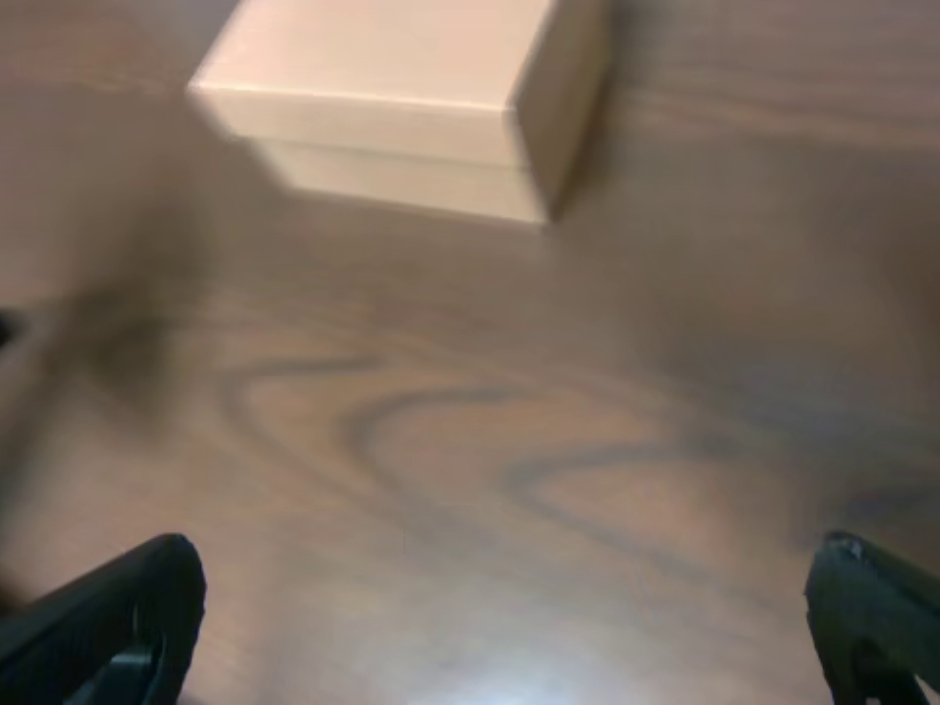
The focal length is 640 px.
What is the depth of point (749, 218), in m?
0.34
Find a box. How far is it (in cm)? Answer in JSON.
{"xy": [404, 100], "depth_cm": 30.2}
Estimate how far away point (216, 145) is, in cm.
48.3
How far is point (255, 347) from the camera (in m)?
0.40
